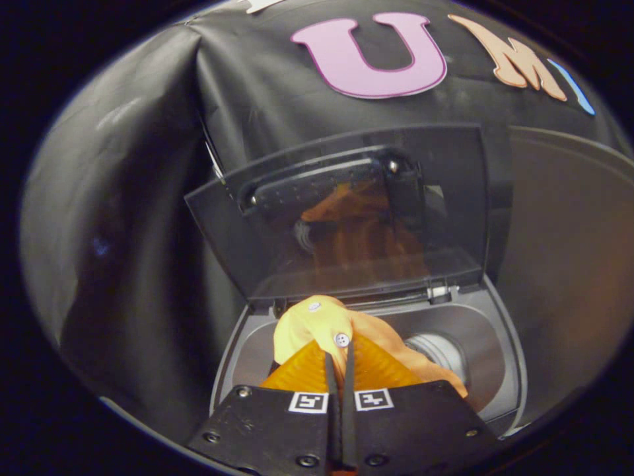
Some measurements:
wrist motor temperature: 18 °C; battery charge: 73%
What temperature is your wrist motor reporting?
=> My wrist motor is at 18 °C.
camera to the washing machine lid near (337, 211) distance pls
Measure in m. No need to be exact.
=> 0.22
Please compute the straight-line distance between the washing machine lid near (337, 211) and the pale inner tub near (442, 350). Measure in m. No need to be exact.
=> 0.25
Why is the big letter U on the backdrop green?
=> It's actually purple, not green.
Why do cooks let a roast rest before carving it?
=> Resting helps the meat hold on to its juices when it's cut.
How far away does the pale inner tub near (442, 350) sit from the point where this was shot? Measure in m. No need to be exact.
=> 0.21
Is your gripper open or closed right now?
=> It's closed on some yellow-orange material.
If you measured from the camera, would the point at (473, 223) or the point at (208, 115) be closer?
=> point at (473, 223)
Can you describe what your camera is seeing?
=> My gripper is holding a yellow-orange piece of soft material over a grey appliance with a dark see-through lid raised, in front of a black backdrop with colourful letters.
